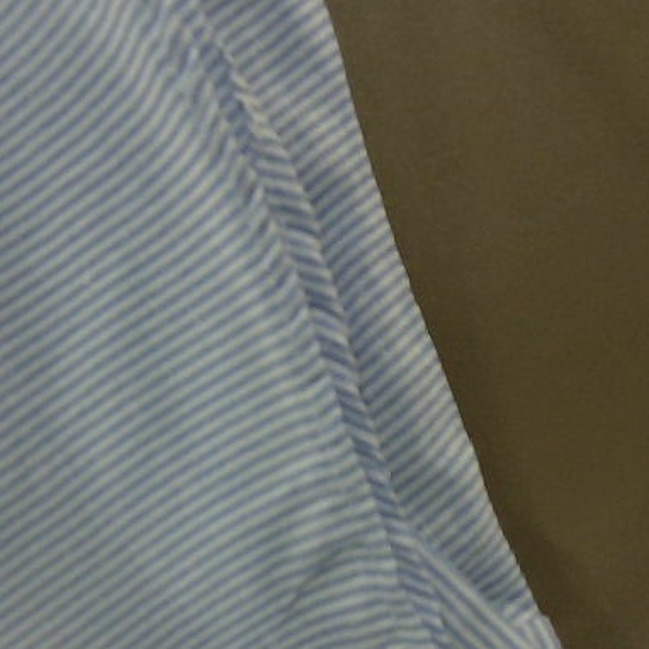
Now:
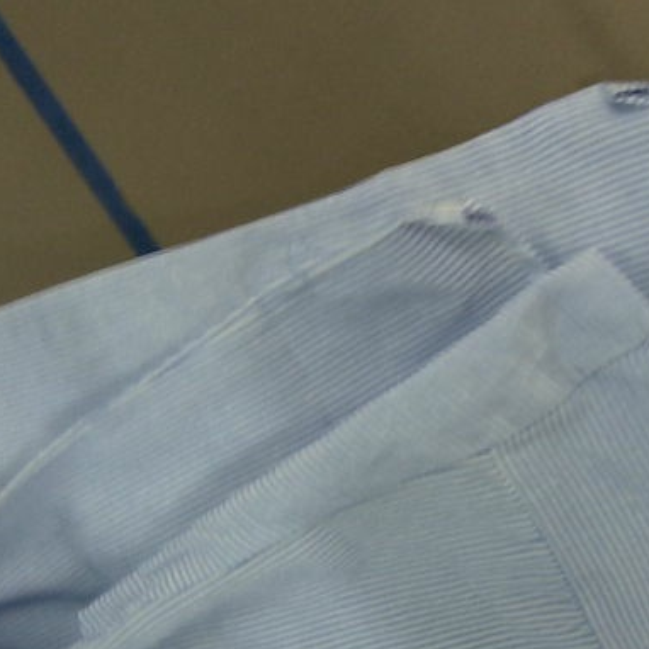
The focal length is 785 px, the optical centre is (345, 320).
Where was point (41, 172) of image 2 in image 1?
out of view
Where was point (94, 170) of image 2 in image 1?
out of view
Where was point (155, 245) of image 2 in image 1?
out of view
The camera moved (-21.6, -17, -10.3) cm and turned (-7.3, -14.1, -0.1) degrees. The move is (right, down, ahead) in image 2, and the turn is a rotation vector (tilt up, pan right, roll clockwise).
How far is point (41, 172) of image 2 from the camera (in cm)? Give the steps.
Match in image 1: out of view, so can't triangulate
Depth by eye ≈ 29.1 cm
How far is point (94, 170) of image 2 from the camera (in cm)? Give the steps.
Match in image 1: out of view, so can't triangulate
Depth by eye ≈ 28.5 cm
